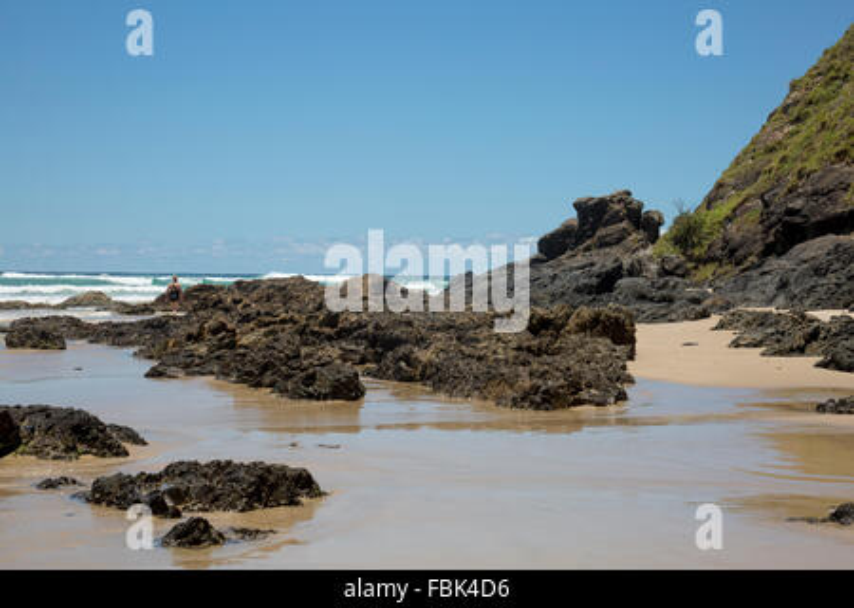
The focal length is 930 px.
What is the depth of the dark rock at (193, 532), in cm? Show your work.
Edges: (159, 540), (225, 536)
Actual span ≈ 34.6 cm
Span in pixels = √((225 - 159)² + (540 - 536)²) = 66 px
Distance = focal length × actual span / span in pixels = 930 × 34.6 / 66 = 487.5 cm
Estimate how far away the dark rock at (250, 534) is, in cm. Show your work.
Edges: (226, 533), (275, 533)
Actual span ≈ 26.4 cm
Span in pixels = 275 - 226 = 49 px
Distance = focal length × actual span / span in pixels = 930 × 26.4 / 49 = 501.1 cm
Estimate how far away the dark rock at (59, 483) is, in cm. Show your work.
Edges: (35, 485), (80, 481)
Actual span ≈ 30.8 cm
Span in pixels = √((80 - 35)² + (485 - 481)²) = 45 px
Distance = focal length × actual span / span in pixels = 930 × 30.8 / 45 = 636.5 cm
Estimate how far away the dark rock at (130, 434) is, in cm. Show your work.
Edges: (106, 425), (148, 444)
Actual span ≈ 40.0 cm
Span in pixels = √((148 - 106)² + (444 - 425)²) = 46 px
Distance = focal length × actual span / span in pixels = 930 × 40.0 / 46 = 808.7 cm
